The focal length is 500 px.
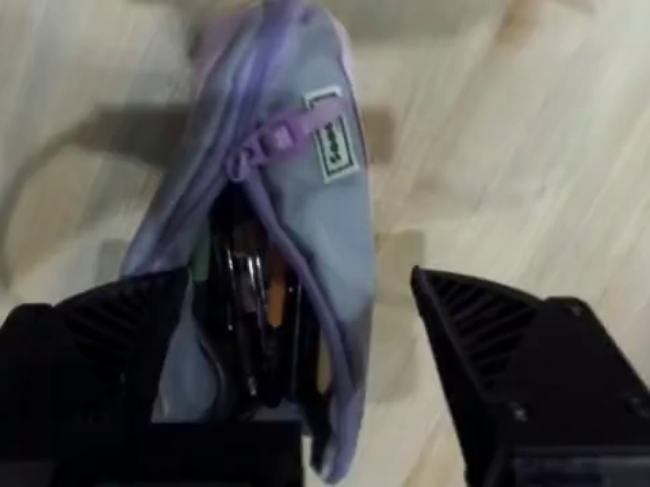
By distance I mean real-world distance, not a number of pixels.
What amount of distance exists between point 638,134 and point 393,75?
0.153 metres

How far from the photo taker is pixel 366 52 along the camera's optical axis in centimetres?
26.0

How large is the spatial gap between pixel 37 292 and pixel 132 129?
4.24 inches

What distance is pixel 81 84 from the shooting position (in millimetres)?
242

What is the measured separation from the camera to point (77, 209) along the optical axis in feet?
0.850

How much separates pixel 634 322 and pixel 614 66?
0.544ft

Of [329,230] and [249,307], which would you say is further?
[249,307]

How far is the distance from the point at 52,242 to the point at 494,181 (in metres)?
0.252

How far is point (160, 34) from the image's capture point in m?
0.241

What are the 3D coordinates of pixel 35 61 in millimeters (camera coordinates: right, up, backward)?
(-143, 90, -235)

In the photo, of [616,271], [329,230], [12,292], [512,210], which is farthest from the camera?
[616,271]

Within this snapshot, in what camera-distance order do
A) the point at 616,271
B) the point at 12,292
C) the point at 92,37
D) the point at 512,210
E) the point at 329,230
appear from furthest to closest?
the point at 616,271
the point at 512,210
the point at 12,292
the point at 92,37
the point at 329,230

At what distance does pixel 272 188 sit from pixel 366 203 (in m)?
0.052

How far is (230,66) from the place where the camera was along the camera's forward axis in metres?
0.206

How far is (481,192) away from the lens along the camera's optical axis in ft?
0.967

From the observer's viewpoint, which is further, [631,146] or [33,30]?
[631,146]

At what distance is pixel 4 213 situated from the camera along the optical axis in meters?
0.253

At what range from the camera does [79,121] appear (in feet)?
0.808

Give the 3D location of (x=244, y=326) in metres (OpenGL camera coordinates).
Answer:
(-0.040, -0.041, -0.245)

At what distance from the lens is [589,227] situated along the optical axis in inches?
12.34

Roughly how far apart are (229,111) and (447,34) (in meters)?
0.134

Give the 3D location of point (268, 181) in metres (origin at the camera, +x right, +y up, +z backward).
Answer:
(-0.023, 0.026, -0.203)

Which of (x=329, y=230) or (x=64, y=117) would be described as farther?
(x=64, y=117)
